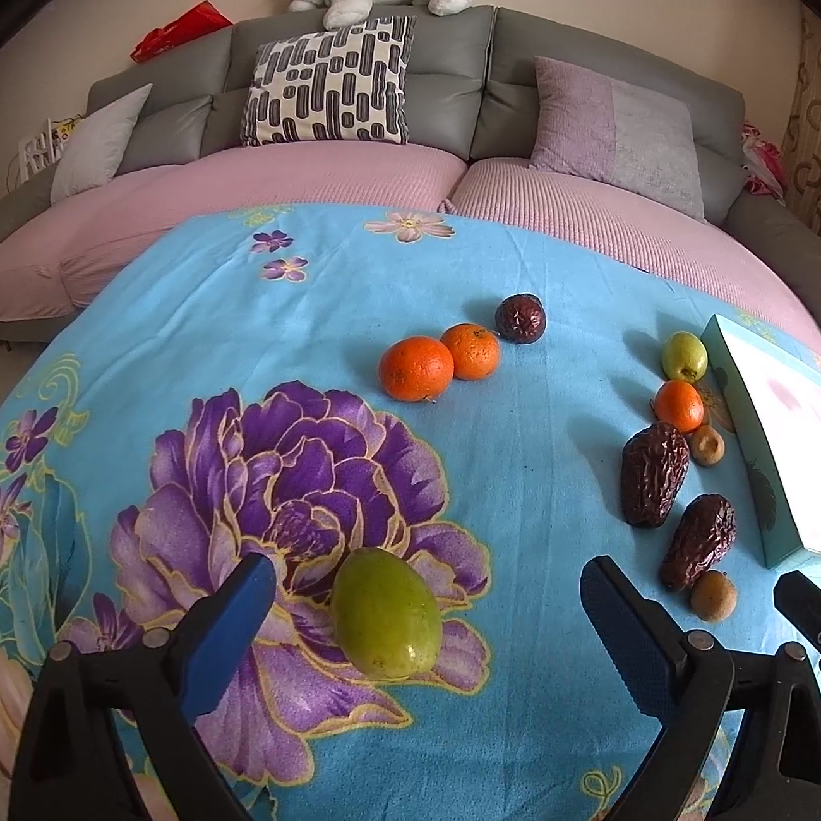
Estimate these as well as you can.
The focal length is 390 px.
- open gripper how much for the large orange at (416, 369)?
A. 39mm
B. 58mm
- A
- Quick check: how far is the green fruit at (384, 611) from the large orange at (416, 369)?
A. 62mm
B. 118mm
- B
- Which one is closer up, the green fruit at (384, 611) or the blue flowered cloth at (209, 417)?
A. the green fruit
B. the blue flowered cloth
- A
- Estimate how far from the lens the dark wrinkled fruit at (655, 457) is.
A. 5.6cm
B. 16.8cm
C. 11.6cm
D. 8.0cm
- B
